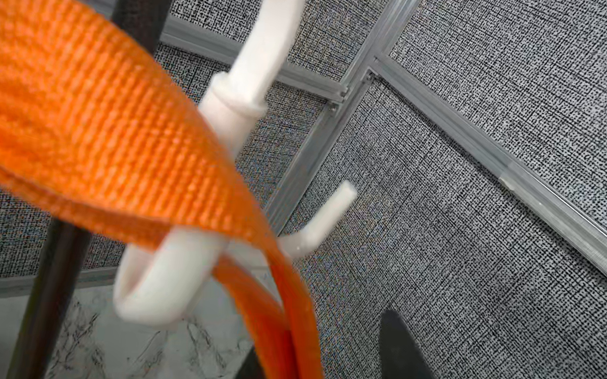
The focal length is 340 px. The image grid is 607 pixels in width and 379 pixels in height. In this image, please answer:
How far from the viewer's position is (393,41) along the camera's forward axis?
0.584m

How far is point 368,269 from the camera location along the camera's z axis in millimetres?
618

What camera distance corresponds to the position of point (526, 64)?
1.395 feet

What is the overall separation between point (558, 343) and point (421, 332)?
0.184 metres

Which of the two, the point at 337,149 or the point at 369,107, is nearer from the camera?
the point at 369,107

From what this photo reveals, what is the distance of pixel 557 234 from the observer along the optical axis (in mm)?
404

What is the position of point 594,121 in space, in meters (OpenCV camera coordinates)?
(0.349, -0.075, 0.371)

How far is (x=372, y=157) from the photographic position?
62.3 centimetres

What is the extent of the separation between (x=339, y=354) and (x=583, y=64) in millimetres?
570

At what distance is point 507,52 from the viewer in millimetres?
443

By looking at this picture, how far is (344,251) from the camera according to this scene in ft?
2.170

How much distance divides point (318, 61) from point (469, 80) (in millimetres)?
250

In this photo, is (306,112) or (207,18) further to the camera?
(306,112)

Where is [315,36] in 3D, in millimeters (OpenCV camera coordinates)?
(20, -236, 539)

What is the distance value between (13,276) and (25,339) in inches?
18.90

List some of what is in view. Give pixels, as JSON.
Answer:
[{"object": "hook", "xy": [167, 281]}, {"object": "strap", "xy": [72, 117]}]

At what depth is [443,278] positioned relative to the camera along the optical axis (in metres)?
0.518

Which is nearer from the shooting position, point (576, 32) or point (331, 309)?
point (576, 32)
